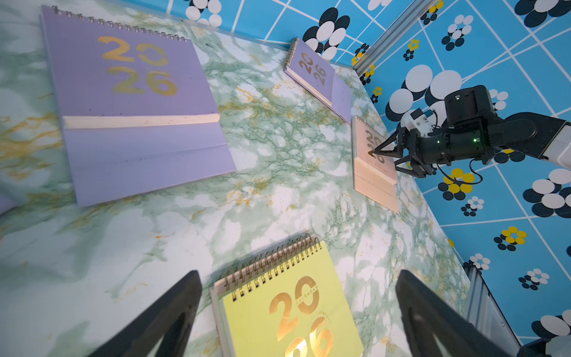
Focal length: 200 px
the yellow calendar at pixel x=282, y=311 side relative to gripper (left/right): left
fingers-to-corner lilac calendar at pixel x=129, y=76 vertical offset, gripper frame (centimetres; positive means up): 7.2
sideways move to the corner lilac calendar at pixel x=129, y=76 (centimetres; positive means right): -19.5
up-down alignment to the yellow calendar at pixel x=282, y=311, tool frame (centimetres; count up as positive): -14.3
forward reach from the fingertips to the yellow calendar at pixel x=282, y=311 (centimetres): 6.7
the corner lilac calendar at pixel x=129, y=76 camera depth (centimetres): 23.5
